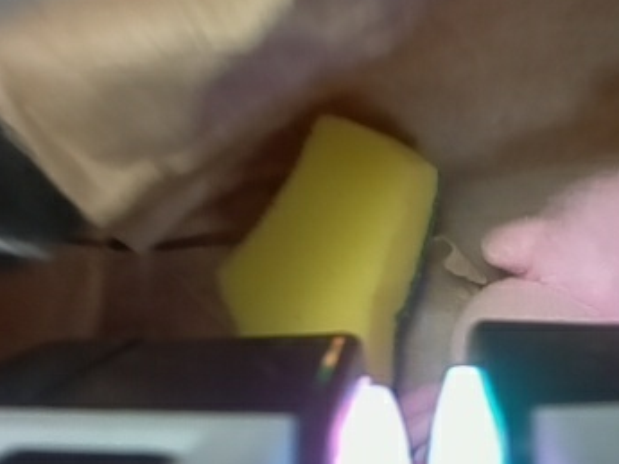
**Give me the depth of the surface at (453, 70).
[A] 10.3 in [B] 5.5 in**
B

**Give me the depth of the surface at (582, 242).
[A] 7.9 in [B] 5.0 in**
B

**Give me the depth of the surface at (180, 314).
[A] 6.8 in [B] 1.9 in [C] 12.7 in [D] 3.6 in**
A

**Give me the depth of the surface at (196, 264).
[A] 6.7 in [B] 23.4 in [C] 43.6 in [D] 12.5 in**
A

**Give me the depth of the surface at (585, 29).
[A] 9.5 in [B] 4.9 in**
B

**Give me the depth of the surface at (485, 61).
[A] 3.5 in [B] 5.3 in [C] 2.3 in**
B

